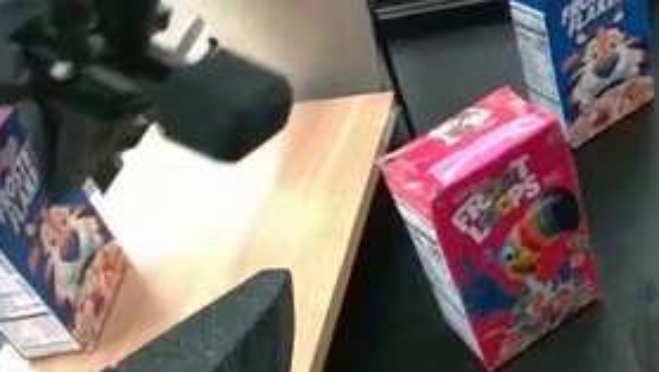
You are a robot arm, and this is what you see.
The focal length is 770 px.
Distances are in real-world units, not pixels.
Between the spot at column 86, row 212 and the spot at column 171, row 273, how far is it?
59 millimetres
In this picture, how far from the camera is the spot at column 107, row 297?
453 millimetres
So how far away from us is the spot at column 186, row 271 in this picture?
454 millimetres
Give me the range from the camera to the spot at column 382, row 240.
482 millimetres
